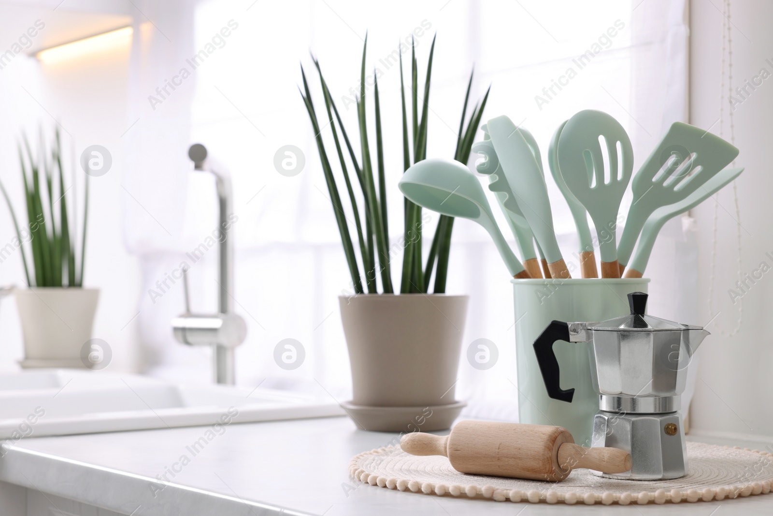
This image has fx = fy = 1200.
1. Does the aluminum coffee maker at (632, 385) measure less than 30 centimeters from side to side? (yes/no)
Yes
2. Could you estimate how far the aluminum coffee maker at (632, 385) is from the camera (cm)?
About 100.8 centimeters
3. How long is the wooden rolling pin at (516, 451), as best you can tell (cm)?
About 18.9 centimeters
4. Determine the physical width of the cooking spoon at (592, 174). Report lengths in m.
About 0.062 meters
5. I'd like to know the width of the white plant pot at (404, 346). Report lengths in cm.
About 12.4 centimeters
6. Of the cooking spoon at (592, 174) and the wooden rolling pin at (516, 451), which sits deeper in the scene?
The cooking spoon
